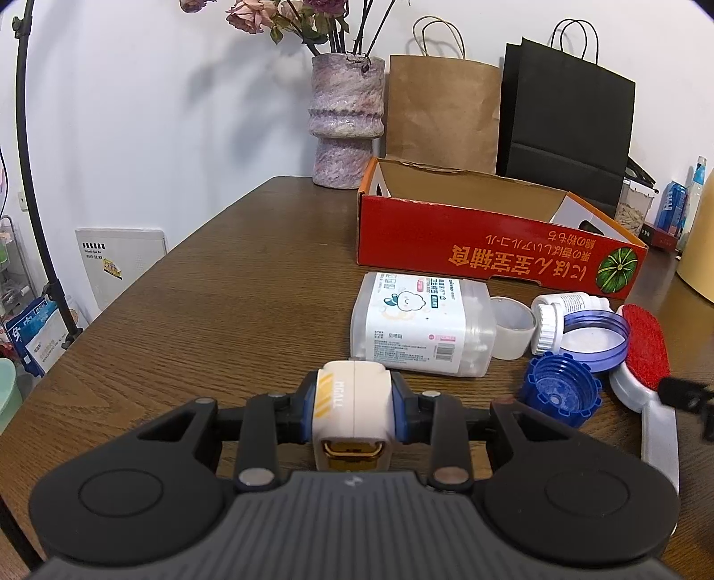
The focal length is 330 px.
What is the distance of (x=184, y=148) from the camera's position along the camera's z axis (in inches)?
25.62

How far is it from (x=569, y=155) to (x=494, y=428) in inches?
22.64

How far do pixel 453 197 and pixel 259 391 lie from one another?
422 millimetres

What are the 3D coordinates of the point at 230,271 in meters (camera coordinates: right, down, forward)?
(-0.117, -0.025, 0.297)

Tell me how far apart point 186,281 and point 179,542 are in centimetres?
27.9

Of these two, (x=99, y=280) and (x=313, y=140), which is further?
(x=99, y=280)

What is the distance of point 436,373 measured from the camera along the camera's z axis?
0.622 feet

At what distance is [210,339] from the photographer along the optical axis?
21.7cm

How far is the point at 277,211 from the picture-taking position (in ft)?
1.460

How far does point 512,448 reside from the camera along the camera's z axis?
6.7cm

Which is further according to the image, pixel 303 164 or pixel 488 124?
pixel 303 164

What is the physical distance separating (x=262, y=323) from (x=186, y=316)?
0.065 meters

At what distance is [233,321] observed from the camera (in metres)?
0.237

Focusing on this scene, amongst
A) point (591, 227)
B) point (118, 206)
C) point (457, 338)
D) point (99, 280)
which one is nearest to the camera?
point (457, 338)

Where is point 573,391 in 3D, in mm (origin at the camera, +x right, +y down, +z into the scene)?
(137, 59, 170)

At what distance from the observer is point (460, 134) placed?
50.8 centimetres

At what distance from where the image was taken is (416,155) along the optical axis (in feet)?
1.805

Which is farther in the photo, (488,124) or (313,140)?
(313,140)

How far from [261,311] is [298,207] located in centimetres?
25.3

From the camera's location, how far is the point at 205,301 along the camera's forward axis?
0.837 feet

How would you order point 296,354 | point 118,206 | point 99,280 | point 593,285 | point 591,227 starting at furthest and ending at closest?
1. point 99,280
2. point 118,206
3. point 591,227
4. point 593,285
5. point 296,354

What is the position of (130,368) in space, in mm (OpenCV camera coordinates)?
(-152, 47, 184)

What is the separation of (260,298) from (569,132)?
560 millimetres
